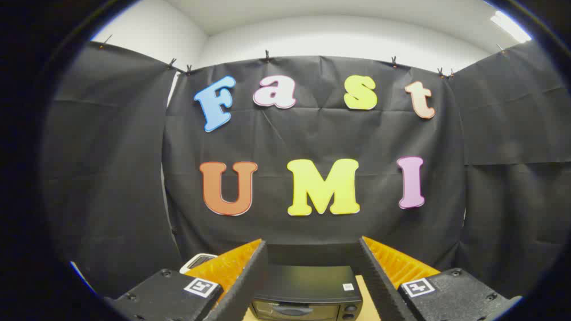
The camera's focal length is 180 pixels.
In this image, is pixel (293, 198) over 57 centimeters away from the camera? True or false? True.
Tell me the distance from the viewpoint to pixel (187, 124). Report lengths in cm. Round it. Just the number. 96
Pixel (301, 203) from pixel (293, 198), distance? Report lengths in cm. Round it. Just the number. 4
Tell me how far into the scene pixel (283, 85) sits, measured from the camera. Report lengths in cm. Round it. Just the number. 93
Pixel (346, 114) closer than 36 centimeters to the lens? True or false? False.
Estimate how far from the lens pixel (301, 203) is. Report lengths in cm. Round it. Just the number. 82
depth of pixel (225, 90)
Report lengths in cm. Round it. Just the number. 96
